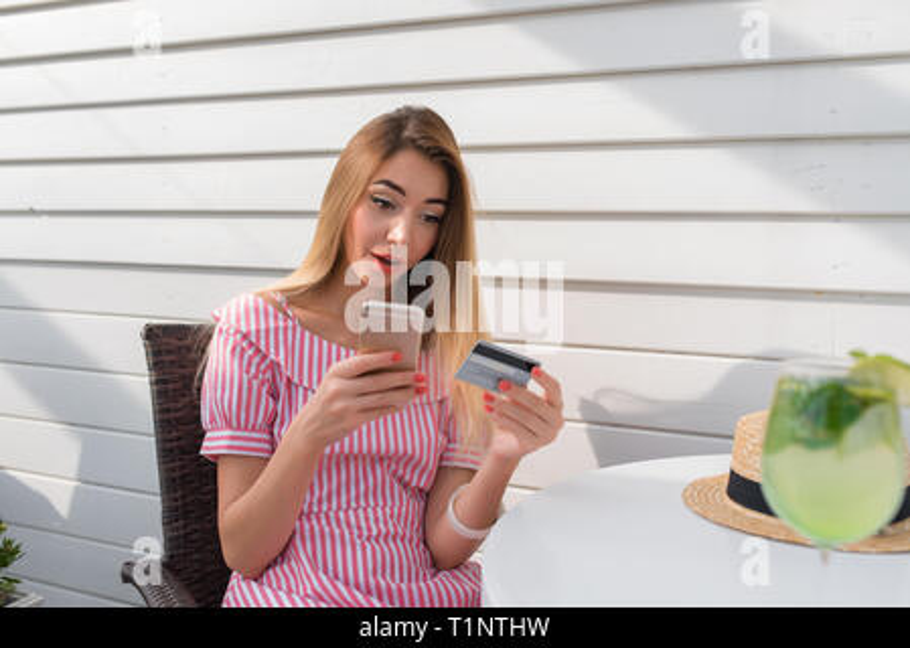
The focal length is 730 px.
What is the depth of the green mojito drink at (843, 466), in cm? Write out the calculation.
Opposite edges: (834, 364), (834, 548)
Real size ~ 18.8 cm
Size in the image = 548 - 364 = 184 px
Depth = focal length * real size / size in the image = 730 * 18.8 / 184 = 74.6 cm
